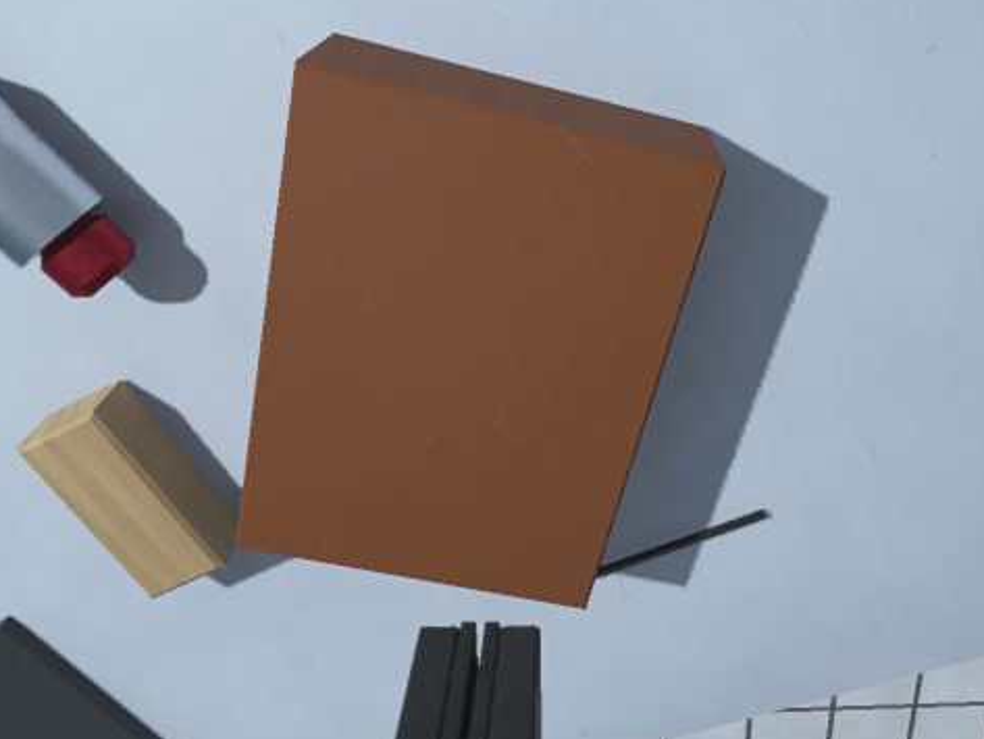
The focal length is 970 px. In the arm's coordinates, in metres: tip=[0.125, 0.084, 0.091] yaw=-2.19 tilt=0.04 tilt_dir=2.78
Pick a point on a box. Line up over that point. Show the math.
Box: pixel (464, 319)
Spot straight below the gripper: (527, 280)
Offset right in the picture: about -0.013 m
Offset up in the picture: about -0.009 m
Picture right, in the arm's axes = (cos(yaw), sin(yaw)) = (cos(-2.19), sin(-2.19)) = (-0.580, -0.814)
Picture up, in the arm's axes = (-sin(yaw), cos(yaw)) = (0.814, -0.580)
Move = offset right * picture right + offset up * picture up = -0.013 * (-0.580, -0.814) + (-0.009) * (0.814, -0.580) = (0.000, 0.016) m
Goal = tip + move = (0.125, 0.084) + (0.000, 0.016) = (0.125, 0.100) m
Length of the move = sqrt(0.000^2 + 0.016^2) = 0.016 m
Lined up before moving (within 0.02 m)? 0.016 < 0.02, so yes
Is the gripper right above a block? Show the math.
Block: pixel (132, 490)
Spot straight below the gripper: (527, 280)
Offset right in the picture: about -0.100 m
Offset up in the picture: about -0.064 m
Picture right, in the arm's axes = (cos(yaw), sin(yaw)) = (cos(-2.19), sin(-2.19)) = (-0.580, -0.814)
Picture up, in the arm's axes = (-sin(yaw), cos(yaw)) = (0.814, -0.580)
Move = offset right * picture right + offset up * picture up = -0.100 * (-0.580, -0.814) + (-0.064) * (0.814, -0.580) = (0.006, 0.119) m
Goal = tip + move = (0.125, 0.084) + (0.006, 0.119) = (0.131, 0.203) m
Length of the move = sqrt(0.006^2 + 0.119^2) = 0.119 m
Lined up (within 0.02 m)? 0.119 >= 0.02, so no
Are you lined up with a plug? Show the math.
Plug: pixel (1, 177)
Spot straight below the gripper: (527, 280)
Offset right in the picture: about -0.110 m
Offset up in the picture: about 0.018 m
Picture right, in the arm's axes = (cos(yaw), sin(yaw)) = (cos(-2.19), sin(-2.19)) = (-0.580, -0.814)
Picture up, in the arm's axes = (-sin(yaw), cos(yaw)) = (0.814, -0.580)
Move = offset right * picture right + offset up * picture up = -0.110 * (-0.580, -0.814) + 0.018 * (0.814, -0.580) = (0.078, 0.079) m
Goal = tip + move = (0.125, 0.084) + (0.078, 0.079) = (0.203, 0.163) m
Length of the move = sqrt(0.078^2 + 0.079^2) = 0.111 m
Lined up (within 0.02 m)? 0.111 >= 0.02, so no
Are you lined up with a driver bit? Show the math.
Driver bit: pixel (681, 542)
Spot straight below the gripper: (527, 280)
Offset right in the picture: about 0.040 m
Offset up in the picture: about -0.094 m
Picture right, in the arm's axes = (cos(yaw), sin(yaw)) = (cos(-2.19), sin(-2.19)) = (-0.580, -0.814)
Picture up, in the arm's axes = (-sin(yaw), cos(yaw)) = (0.814, -0.580)
Move = offset right * picture right + offset up * picture up = 0.040 * (-0.580, -0.814) + (-0.094) * (0.814, -0.580) = (-0.100, 0.022) m
Goal = tip + move = (0.125, 0.084) + (-0.100, 0.022) = (0.025, 0.106) m
Length of the move = sqrt((-0.100)^2 + 0.022^2) = 0.102 m
Lined up (within 0.02 m)? 0.102 >= 0.02, so no
